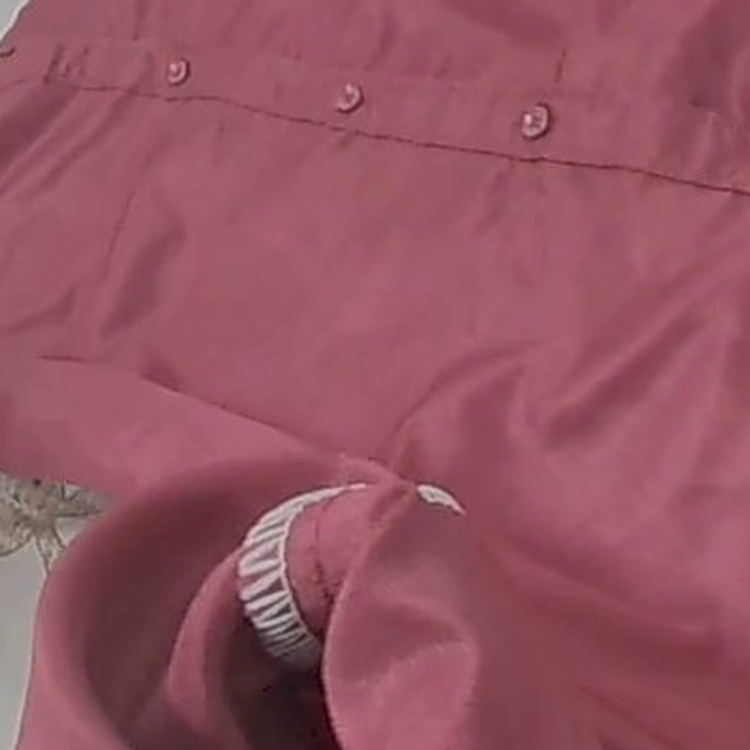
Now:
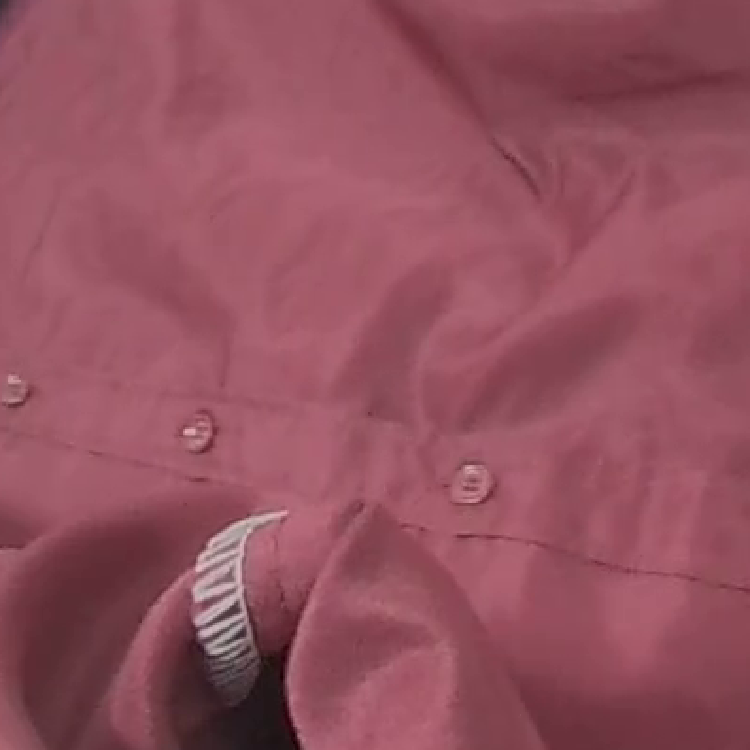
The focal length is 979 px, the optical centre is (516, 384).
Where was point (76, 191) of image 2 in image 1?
out of view
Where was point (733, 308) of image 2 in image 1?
out of view
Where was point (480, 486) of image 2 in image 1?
out of view
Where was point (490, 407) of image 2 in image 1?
out of view
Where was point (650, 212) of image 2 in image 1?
out of view
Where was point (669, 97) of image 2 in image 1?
out of view
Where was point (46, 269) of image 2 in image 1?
[374, 2]
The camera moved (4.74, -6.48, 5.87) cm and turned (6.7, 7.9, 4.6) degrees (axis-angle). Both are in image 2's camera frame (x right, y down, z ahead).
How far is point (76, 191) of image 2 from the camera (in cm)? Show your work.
In image 1: out of view, so can't triangulate
Estimated depth ~ 34.8 cm
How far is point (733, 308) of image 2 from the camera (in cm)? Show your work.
In image 1: out of view, so can't triangulate
Estimated depth ~ 24.6 cm
